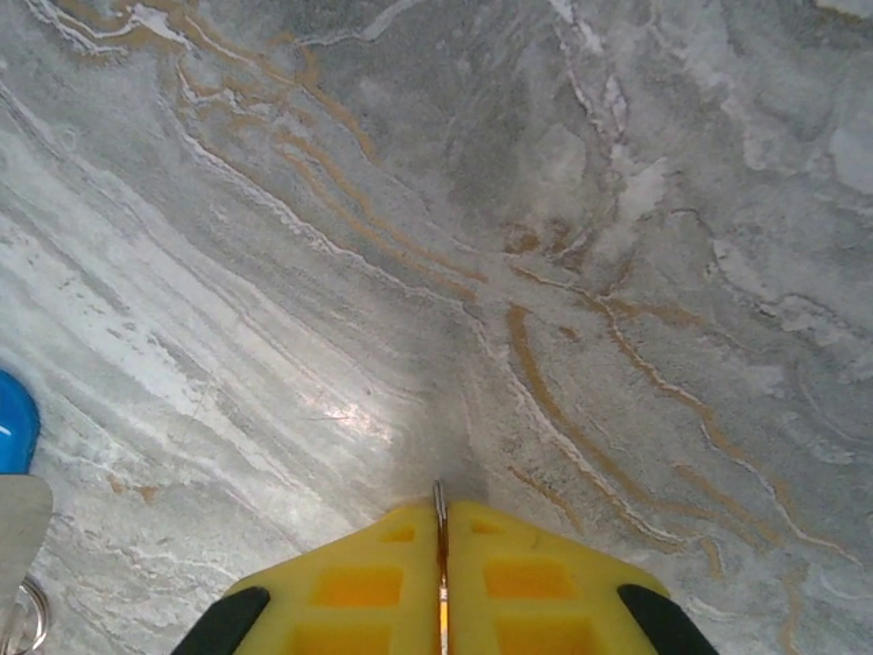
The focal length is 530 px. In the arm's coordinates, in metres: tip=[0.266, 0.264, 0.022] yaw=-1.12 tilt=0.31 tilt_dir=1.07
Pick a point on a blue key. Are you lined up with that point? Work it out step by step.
Blue key: pixel (11, 423)
Going straight down, the gripper lands at: (451, 508)
Error right in the picture ≈ -0.093 m
Error up in the picture ≈ 0.014 m
Picture right, in the arm's axes = (cos(yaw), sin(yaw)) = (cos(-1.12), sin(-1.12)) = (0.436, -0.900)
Picture up, in the arm's axes = (-sin(yaw), cos(yaw)) = (0.900, 0.436)
Move = error right · picture right + error up · picture up = -0.093 · (0.436, -0.900) + 0.014 · (0.900, 0.436) = (-0.028, 0.090) m
New position = tip + move = (0.266, 0.264) + (-0.028, 0.090) = (0.238, 0.354) m
Distance to move = √((-0.028)² + 0.090²) = 0.094 m
Lined up (within 0.02 m)? 0.094 ≥ 0.02, so no
